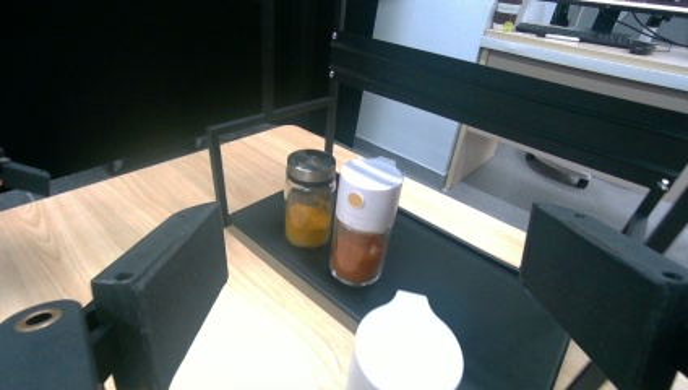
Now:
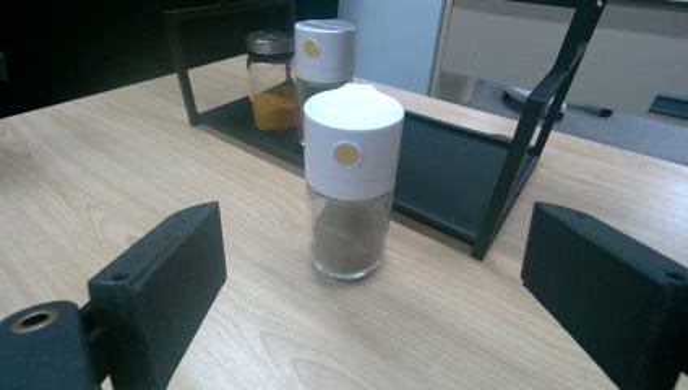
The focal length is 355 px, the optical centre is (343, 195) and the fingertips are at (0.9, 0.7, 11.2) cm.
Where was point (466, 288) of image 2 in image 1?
out of view
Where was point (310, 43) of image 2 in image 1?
[356, 196]
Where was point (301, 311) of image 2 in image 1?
out of view
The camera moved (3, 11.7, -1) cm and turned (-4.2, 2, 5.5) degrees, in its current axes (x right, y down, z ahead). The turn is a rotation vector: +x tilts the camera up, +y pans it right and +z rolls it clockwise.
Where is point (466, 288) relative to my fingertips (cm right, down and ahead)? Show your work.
In image 1: out of view, so can't triangulate
Depth by eye ≈ 27.1 cm
Right of the camera = (x − centre x) × depth / focal length = (466 − 343) × 27.1 / 355 = 9.4 cm
Down from the camera = (y − centre y) × depth / focal length = (288 − 195) × 27.1 / 355 = 7.1 cm
Offset = (right, down, depth) − fingertips = (9.4, 7.1, 27.1) − (0.9, 0.7, 11.2) = (8.5, 6.4, 15.9) cm
Between the fingers? no
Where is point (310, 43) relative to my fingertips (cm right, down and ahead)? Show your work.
In image 1: (356, 196)
Lens distortion: small
Without the rotation = (356, 196) rotated by (4.2, -2, -5.5) degrees = (342, 169)
Shift in y = 169 − 43 = 126 px
Pixels from centre = 169 − 195 = -26 px
Depth = (focal length × move down − pixels from centre × move ahead) / shift = (355 × 11.7 − (-26) × (-1)) / 126 = (4153.5 − 26) / 126 = 4127.5 / 126 = 32.8 cm
Right of the camera = (x − centre x) × depth / focal length = (310 − 343) × 32.8 / 355 = -3.0 cm
Down from the camera = (y − centre y) × depth / focal length = (43 − 195) × 32.8 / 355 = -14.0 cm
Offset = (right, down, depth) − fingertips = (-3.0, -14.0, 32.8) − (0.9, 0.7, 11.2) = (-3.9, -14.7, 21.6) cm
Between the fingers? no
